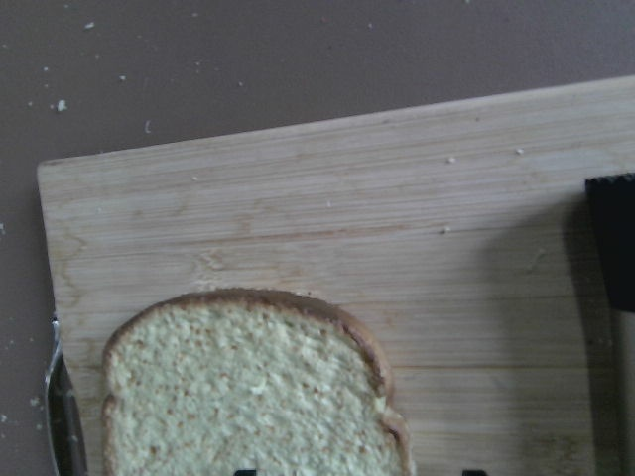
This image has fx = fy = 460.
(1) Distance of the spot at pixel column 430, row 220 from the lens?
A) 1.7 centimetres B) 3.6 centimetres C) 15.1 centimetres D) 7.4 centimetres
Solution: C)
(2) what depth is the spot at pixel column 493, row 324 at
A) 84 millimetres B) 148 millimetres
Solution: B)
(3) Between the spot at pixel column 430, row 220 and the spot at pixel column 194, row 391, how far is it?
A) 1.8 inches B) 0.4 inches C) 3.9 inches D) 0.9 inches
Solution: C)
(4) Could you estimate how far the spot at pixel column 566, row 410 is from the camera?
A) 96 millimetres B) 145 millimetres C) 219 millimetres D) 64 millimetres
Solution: B)
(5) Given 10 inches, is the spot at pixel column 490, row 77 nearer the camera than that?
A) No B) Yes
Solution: B)
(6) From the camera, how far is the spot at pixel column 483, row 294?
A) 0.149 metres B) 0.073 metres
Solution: A)
